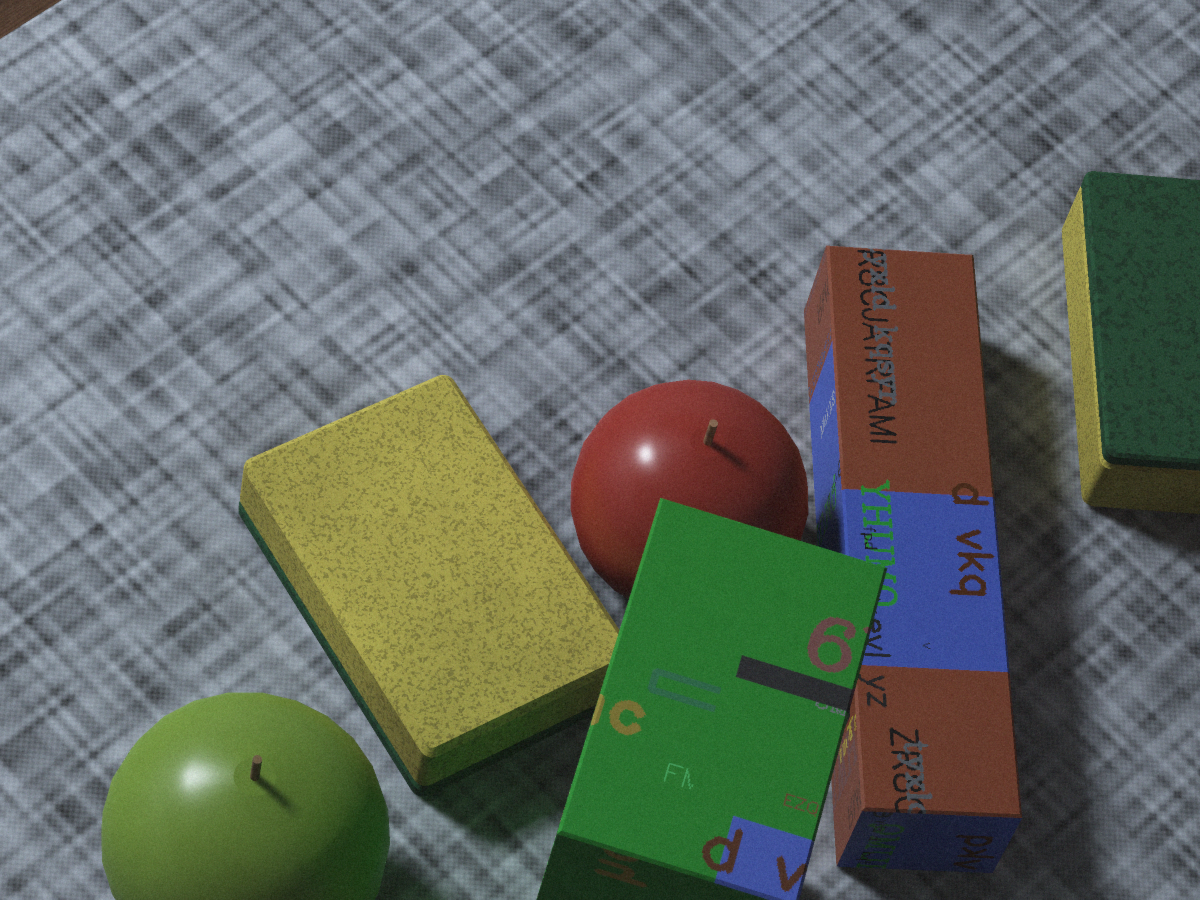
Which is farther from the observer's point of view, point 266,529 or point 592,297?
point 592,297

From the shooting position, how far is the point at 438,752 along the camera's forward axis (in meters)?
1.08

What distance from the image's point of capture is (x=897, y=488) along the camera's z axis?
1.14 meters

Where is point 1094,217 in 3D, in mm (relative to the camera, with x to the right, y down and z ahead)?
(153, -72, 1205)

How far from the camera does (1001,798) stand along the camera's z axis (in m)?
1.09

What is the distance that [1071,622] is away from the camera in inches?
45.89

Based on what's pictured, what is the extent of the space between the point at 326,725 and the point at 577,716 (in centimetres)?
10.0

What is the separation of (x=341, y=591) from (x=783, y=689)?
19.7 centimetres

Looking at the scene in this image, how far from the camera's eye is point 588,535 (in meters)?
1.12

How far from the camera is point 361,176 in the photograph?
1.21 meters

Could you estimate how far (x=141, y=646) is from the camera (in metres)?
1.12

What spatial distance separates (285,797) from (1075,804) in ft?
0.81

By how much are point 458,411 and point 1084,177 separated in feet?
0.72

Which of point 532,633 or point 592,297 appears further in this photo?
point 592,297

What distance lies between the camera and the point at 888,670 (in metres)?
1.10

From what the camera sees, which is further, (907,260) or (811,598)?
(907,260)

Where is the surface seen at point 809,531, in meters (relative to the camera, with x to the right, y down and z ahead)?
(0.063, 0.024, 1.169)
